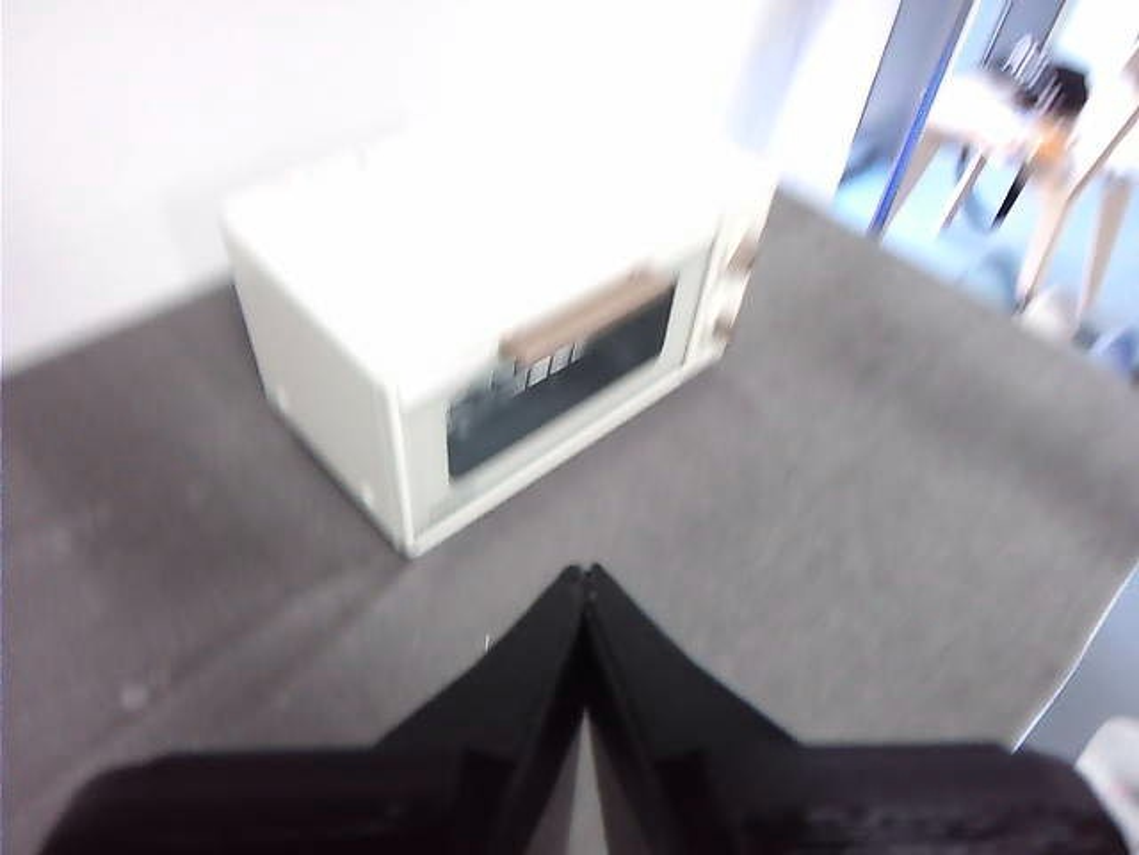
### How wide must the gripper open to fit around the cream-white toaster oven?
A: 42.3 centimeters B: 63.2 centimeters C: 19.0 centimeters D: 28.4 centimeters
D: 28.4 centimeters

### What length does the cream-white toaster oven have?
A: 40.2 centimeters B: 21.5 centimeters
A: 40.2 centimeters

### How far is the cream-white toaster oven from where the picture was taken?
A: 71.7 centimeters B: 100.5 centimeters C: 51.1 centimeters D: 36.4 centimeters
C: 51.1 centimeters

